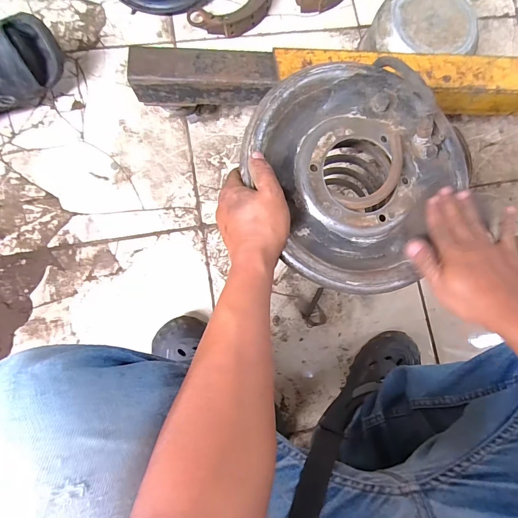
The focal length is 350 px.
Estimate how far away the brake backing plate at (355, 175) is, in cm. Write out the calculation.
Edges: (354, 63), (355, 294)
Physical span ≈ 26.5 cm
Apparent span = √((355 - 354)² + (294 - 63)²) = 231 px
Depth = focal length × physical span / apparent span = 350 × 26.5 / 231 = 40.2 cm
